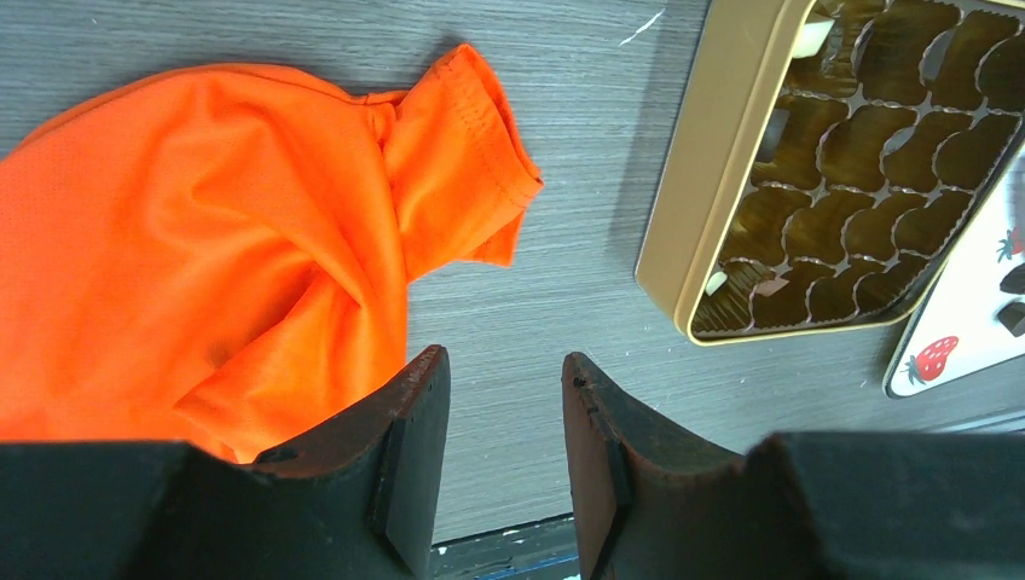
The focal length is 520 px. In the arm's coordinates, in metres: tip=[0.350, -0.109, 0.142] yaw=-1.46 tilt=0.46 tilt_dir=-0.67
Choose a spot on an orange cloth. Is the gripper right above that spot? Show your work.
Orange cloth: pixel (236, 202)
Spot straight below the gripper: (428, 215)
Error right in the image ≈ -0.076 m
Error up in the image ≈ 0.017 m
Image right, in the arm's axes = (cos(yaw), sin(yaw)) = (cos(-1.46), sin(-1.46)) = (0.111, -0.994)
Image up, in the arm's axes = (-sin(yaw), cos(yaw)) = (0.994, 0.111)
Move = error right × image right + error up × image up = -0.076 × (0.111, -0.994) + 0.017 × (0.994, 0.111) = (0.008, 0.077) m
Target = tip + move = (0.350, -0.109) + (0.008, 0.077) = (0.358, -0.032) m
Distance to move = √(0.008² + 0.077²) = 0.077 m
Lined up (within 0.02 m)? 0.077 ≥ 0.02, so no
